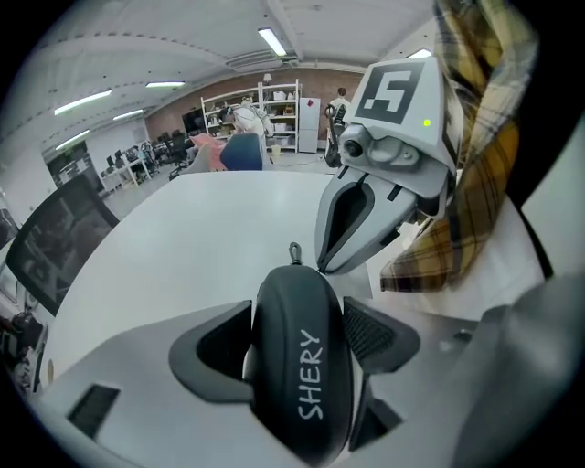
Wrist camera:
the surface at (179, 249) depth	18.9 centimeters
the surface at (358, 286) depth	16.1 centimeters
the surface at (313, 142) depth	340.4 centimeters
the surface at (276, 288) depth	10.7 centimeters
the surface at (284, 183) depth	34.9 centimeters
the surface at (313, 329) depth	8.3 centimeters
